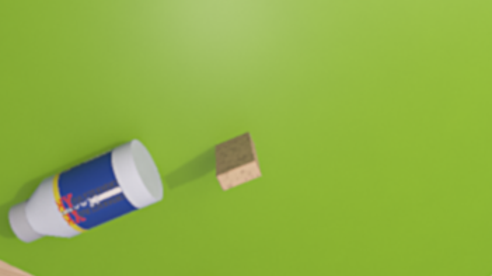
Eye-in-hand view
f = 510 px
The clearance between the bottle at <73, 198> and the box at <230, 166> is 5 centimetres.
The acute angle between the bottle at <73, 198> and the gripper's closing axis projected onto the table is 23 deg.
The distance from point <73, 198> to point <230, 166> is 11 centimetres.
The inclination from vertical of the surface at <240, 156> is 0 deg.
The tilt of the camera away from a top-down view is 22 deg.
